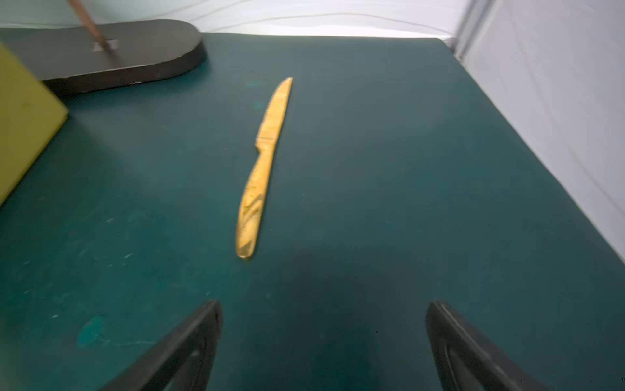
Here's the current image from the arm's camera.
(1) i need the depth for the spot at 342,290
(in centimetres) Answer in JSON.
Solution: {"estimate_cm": 15.5}
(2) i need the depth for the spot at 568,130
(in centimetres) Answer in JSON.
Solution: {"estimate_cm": 26.0}
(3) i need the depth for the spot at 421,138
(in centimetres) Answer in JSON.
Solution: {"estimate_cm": 24.9}
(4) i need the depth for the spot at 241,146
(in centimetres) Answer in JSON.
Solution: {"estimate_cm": 22.4}
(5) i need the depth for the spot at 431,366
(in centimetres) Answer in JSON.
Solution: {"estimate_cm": 13.5}
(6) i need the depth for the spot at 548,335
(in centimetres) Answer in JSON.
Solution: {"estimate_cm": 14.9}
